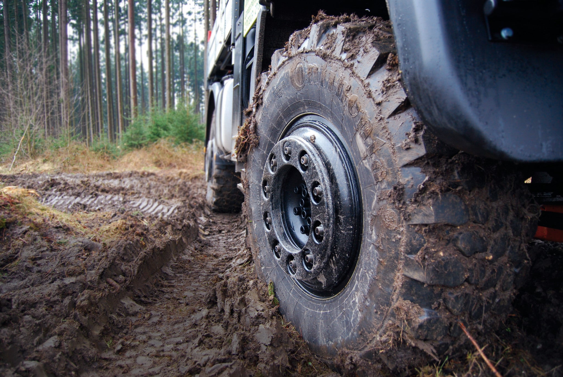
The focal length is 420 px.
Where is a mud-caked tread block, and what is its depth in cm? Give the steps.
Position in the image: (442, 211)
Edge pixels: (410, 216), (467, 208)
Size in pixels = √((467 - 410)² + (216 - 208)²) = 58 px
Physical size ≈ 14.8 cm
Depth = focal length × physical size / size in pixels = 420 × 14.8 / 58 = 107.2 cm
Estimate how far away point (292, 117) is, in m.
1.69
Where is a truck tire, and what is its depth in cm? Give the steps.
Position in the image: (373, 208)
Edge pixels: (289, 41), (452, 351)
Size in pixels = √((452 - 289)² + (351 - 41)²) = 350 px
Physical size ≈ 103.0 cm
Depth = focal length × physical size / size in pixels = 420 × 103.0 / 350 = 123.6 cm
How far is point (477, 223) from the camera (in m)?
1.09
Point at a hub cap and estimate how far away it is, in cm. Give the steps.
Position in the image: (312, 207)
Edge pixels: (306, 117), (321, 296)
Size in pixels = √((321 - 306)² + (296 - 117)²) = 180 px
Physical size ≈ 62.3 cm
Depth = focal length × physical size / size in pixels = 420 × 62.3 / 180 = 145.4 cm
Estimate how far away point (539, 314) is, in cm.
123.2
